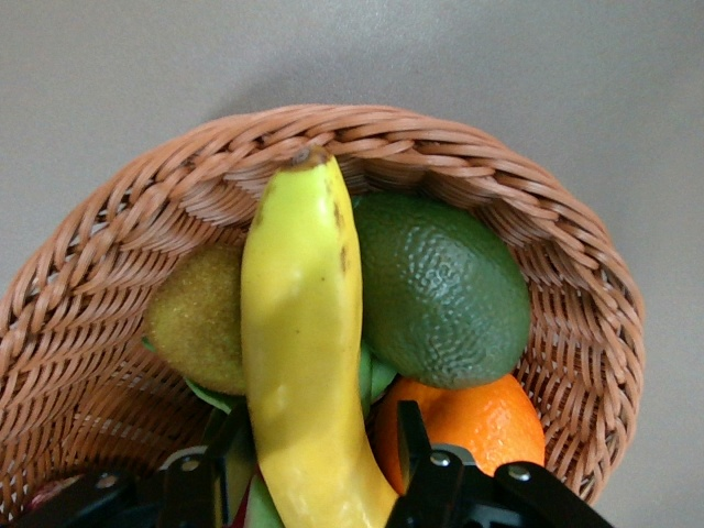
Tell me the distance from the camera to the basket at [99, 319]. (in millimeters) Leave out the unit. 164
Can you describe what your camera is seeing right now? I'm looking down into a brown woven basket on a plain grey surface. Inside are a banana, an avocado, an orange fruit and a fuzzy brownish-green fruit that looks like a kiwi, with some green leaves beneath them. My black gripper fingers are at the bottom of the view, on either side of the banana.
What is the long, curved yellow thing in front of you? A banana.
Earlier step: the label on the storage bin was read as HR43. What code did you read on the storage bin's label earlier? HR43
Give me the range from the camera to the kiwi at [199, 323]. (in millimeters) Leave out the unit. 151
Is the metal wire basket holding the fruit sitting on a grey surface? The basket is on a grey surface, but it is woven wicker rather than metal wire.
